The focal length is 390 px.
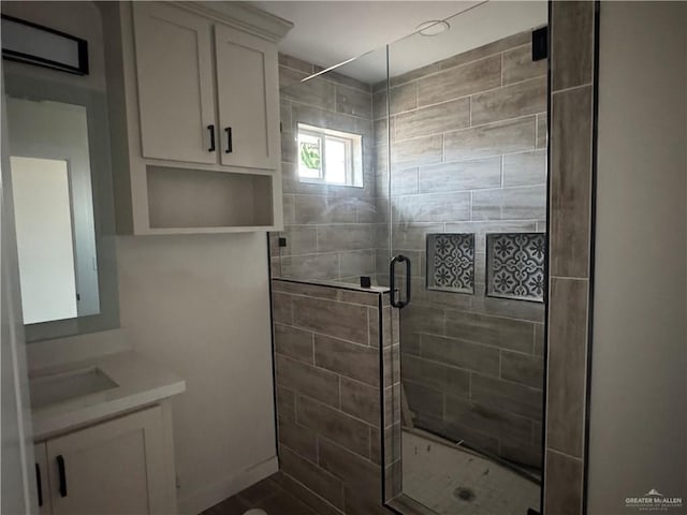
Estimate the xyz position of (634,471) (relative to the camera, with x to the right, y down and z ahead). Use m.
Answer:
(0.84, 0.62, 1.13)

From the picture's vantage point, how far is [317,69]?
251 cm

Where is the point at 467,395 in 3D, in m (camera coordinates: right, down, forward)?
(0.76, 0.84, 2.39)

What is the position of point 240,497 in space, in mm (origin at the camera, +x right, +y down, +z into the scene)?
(-567, 1326, 2166)

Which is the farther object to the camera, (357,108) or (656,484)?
(357,108)

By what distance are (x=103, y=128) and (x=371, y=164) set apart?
1.46 meters

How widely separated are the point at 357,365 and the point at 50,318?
4.32ft

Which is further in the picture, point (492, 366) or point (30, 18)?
point (492, 366)

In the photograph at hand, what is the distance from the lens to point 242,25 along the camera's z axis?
1.80 meters

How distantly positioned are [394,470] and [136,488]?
1.09m

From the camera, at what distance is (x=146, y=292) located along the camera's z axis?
6.07ft

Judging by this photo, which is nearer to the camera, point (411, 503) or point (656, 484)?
point (656, 484)

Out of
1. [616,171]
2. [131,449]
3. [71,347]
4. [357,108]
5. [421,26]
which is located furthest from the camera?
[357,108]

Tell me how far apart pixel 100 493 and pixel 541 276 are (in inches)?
80.5

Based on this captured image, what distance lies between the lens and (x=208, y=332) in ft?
6.83

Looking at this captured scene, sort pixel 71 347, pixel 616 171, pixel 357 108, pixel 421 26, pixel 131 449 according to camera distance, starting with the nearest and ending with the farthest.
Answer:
pixel 616 171, pixel 131 449, pixel 71 347, pixel 421 26, pixel 357 108

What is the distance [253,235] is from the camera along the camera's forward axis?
221 cm

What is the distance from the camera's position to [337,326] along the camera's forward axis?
6.35ft

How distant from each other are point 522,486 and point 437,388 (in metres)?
0.66

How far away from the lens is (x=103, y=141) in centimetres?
169

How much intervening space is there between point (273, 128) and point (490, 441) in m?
2.13

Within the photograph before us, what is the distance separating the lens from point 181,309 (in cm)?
197

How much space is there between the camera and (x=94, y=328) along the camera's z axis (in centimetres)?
171
